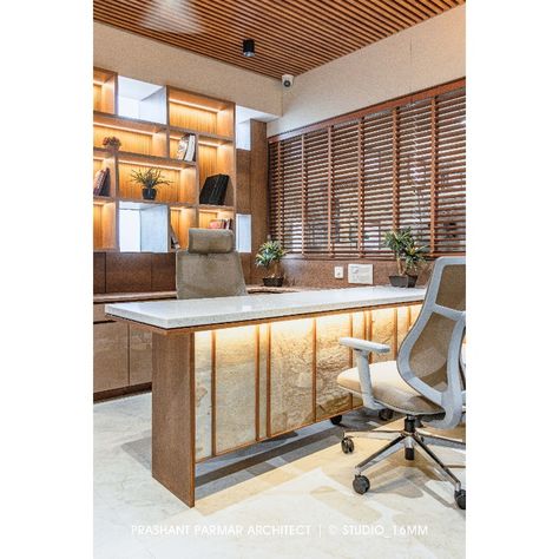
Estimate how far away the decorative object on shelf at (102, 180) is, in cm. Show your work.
Edges: (101, 168), (101, 196)
Actual size ≈ 22.9 cm
Size in the image = 196 - 168 = 28 px
Focal length ≈ 480 px
Depth = focal length * actual size / size in the image = 480 * 22.9 / 28 = 392.6 cm
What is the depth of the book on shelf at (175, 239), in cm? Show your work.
Edges: (172, 227), (174, 249)
Actual size ≈ 20.2 cm
Size in the image = sqrt((174 - 172)^2 + (249 - 227)^2) = 22 px
Depth = focal length * actual size / size in the image = 480 * 20.2 / 22 = 440.7 cm
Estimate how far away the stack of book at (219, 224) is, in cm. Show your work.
Edges: (209, 223), (232, 224)
Actual size ≈ 23.6 cm
Size in the image = sqrt((232 - 209)^2 + (224 - 223)^2) = 23 px
Depth = focal length * actual size / size in the image = 480 * 23.6 / 23 = 492.5 cm
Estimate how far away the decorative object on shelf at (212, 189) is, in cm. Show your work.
Edges: (214, 174), (214, 205)
Actual size ≈ 30.4 cm
Size in the image = 205 - 174 = 31 px
Depth = focal length * actual size / size in the image = 480 * 30.4 / 31 = 470.7 cm
